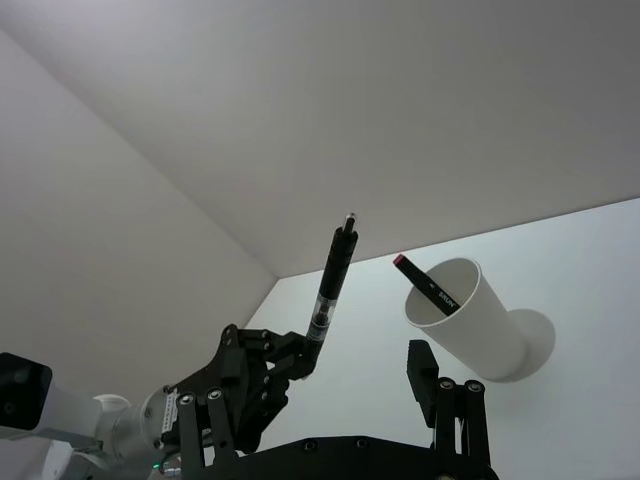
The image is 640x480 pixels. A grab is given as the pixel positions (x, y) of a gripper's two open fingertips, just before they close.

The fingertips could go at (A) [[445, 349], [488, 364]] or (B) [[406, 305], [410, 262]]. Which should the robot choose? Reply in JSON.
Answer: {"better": "B", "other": "finger_hits_object"}

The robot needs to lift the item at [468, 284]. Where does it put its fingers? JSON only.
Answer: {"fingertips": [[404, 286], [422, 265]]}

